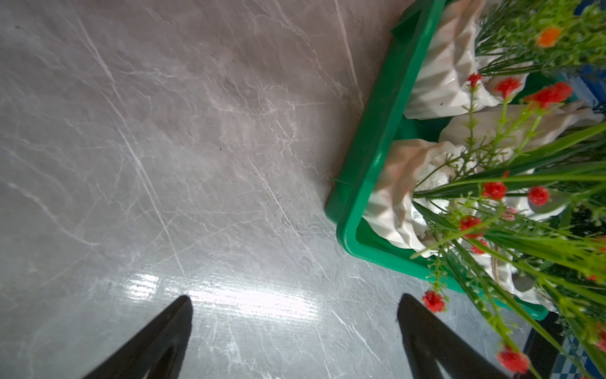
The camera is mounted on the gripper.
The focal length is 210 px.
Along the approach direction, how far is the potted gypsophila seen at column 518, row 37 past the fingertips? 0.089 m
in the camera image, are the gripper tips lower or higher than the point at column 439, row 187 lower
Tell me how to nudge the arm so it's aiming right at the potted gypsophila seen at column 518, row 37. right by 0.133 m, up by 0.105 m
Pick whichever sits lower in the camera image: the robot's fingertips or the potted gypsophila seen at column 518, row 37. the robot's fingertips
